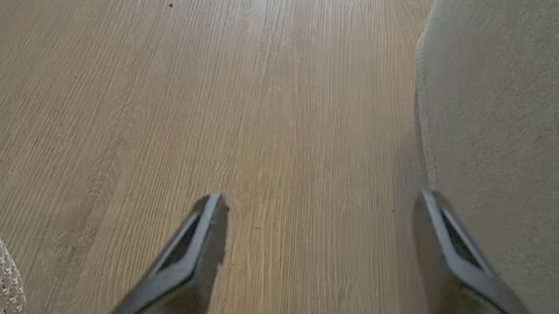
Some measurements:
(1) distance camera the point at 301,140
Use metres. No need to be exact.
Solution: Somewhere near 0.48 metres.
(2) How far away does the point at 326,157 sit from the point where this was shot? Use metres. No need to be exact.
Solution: Close to 0.47 metres.
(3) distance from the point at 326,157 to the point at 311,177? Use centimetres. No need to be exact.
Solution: Somewhere around 3 centimetres.
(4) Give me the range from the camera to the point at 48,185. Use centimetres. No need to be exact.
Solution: Estimated at 42 centimetres.
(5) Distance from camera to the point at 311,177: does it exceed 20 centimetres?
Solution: yes
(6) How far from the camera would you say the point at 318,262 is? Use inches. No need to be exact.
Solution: Roughly 16 inches.
